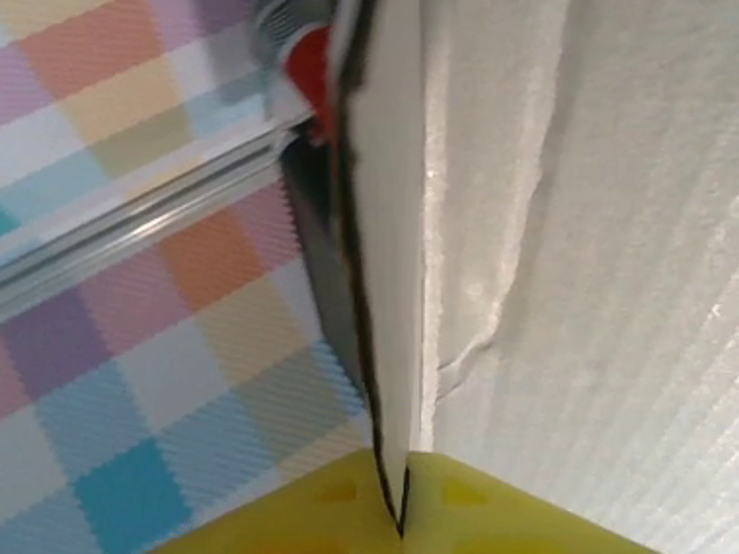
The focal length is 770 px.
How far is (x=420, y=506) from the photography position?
3.10 inches

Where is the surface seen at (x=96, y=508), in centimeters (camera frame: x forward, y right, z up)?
(75.6, -26.0, -21.9)

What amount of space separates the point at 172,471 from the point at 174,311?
0.157 m

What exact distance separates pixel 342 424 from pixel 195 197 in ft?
0.925

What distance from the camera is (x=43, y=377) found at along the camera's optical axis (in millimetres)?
777

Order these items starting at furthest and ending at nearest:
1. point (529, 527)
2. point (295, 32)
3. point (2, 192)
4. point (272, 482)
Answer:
point (272, 482)
point (2, 192)
point (295, 32)
point (529, 527)

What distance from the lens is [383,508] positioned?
0.260 ft

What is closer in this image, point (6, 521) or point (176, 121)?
point (176, 121)

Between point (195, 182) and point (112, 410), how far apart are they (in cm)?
24.4

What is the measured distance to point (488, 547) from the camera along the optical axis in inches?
2.89

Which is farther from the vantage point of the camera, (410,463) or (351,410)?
(351,410)

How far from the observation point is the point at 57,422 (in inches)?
30.30

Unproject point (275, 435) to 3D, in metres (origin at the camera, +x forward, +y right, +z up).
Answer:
(0.783, -0.093, -0.157)

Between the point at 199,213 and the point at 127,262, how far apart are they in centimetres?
9.0

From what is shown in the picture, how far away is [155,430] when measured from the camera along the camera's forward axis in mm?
776

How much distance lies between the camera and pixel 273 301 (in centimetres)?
81.2

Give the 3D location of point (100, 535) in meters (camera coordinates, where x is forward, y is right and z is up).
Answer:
(0.751, -0.254, -0.243)

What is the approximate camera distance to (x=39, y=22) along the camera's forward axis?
1.536ft

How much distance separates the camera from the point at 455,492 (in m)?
0.082

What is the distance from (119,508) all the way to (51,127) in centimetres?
37.6

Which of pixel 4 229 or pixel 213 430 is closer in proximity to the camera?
pixel 4 229

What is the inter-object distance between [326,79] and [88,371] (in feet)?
1.707

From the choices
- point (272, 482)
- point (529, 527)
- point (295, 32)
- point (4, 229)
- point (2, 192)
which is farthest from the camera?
point (272, 482)
